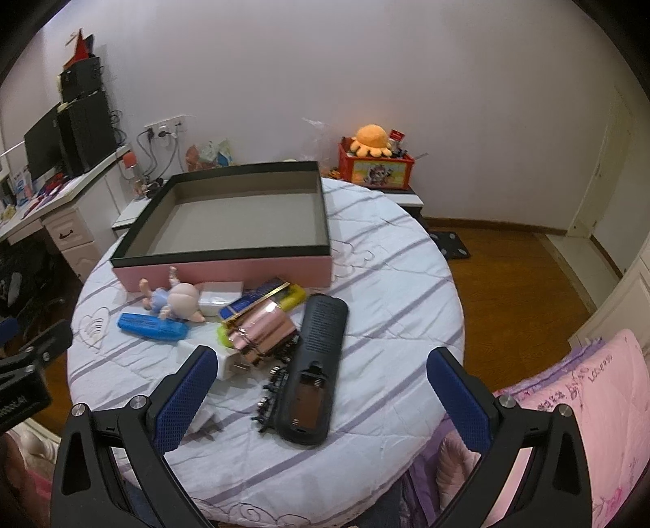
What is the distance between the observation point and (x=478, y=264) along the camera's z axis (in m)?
1.385

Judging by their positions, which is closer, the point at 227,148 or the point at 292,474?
the point at 292,474

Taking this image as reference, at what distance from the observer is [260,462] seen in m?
0.158

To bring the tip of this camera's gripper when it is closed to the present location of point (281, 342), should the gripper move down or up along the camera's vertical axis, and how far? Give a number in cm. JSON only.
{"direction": "down", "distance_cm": 2.0}

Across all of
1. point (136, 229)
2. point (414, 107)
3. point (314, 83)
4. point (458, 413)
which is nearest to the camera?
point (458, 413)

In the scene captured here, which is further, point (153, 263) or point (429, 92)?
point (429, 92)

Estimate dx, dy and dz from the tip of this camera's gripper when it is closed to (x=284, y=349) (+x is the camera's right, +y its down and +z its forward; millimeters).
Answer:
(-34, 29, 95)

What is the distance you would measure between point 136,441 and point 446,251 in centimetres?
162.0

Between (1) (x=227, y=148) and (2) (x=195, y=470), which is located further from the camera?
(1) (x=227, y=148)

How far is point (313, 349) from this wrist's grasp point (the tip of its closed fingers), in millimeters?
95

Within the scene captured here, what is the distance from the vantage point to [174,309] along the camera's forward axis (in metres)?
0.235

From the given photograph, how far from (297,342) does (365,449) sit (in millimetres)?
115

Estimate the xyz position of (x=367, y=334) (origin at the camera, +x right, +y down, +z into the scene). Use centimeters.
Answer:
(4.7, 5.7, 24.5)

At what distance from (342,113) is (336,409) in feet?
4.063

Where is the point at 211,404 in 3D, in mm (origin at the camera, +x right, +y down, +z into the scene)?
(-98, 114, 191)

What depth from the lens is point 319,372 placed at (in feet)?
0.670

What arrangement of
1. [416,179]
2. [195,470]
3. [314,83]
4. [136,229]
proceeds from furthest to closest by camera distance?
1. [416,179]
2. [314,83]
3. [136,229]
4. [195,470]

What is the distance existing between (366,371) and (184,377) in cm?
17.4

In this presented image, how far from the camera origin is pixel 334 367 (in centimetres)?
21.1

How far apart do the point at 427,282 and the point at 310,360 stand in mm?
177

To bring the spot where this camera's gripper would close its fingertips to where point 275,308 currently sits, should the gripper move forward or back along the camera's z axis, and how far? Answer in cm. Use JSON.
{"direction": "forward", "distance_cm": 8.5}

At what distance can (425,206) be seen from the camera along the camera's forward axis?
1.479 meters

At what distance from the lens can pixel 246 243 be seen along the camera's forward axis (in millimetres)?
338

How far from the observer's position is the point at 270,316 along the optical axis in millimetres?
211

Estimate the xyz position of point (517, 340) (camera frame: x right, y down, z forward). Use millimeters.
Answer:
(1070, 336, 1021)

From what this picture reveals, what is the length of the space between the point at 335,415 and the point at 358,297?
0.436ft

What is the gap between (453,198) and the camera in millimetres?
1442
